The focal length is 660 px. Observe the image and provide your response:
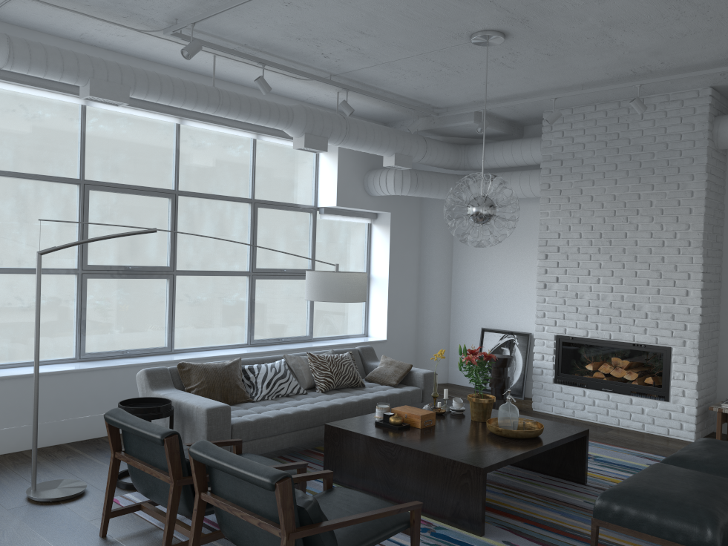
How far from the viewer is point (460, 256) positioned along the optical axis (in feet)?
27.8

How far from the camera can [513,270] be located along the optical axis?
26.0ft

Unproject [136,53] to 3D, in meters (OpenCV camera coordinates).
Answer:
(-1.91, -1.84, 5.54)

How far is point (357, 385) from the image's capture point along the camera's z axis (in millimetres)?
5926

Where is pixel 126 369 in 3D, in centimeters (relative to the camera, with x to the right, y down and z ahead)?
(-205, 83, 568)

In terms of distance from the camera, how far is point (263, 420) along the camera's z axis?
15.4 ft

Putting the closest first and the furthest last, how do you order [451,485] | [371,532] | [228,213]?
1. [371,532]
2. [451,485]
3. [228,213]

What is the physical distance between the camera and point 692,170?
5991mm

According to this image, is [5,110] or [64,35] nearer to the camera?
[64,35]

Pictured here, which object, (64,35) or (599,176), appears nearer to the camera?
(64,35)

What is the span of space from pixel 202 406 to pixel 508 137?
5.10 metres

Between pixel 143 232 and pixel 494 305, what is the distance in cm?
493

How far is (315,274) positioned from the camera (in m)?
4.43

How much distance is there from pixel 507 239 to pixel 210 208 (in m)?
17.8

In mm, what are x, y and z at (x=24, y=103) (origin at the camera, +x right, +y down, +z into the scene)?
(-9607, -4803, 18733)

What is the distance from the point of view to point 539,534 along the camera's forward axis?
12.3 feet

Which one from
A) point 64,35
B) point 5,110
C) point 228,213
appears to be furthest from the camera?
point 228,213

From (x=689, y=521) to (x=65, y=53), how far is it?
184 inches

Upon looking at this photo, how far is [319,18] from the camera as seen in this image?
4.58 metres

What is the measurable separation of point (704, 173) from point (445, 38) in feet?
9.19

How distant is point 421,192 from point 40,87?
4031 mm

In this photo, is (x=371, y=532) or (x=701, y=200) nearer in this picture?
(x=371, y=532)

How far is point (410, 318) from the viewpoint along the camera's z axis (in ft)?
27.8
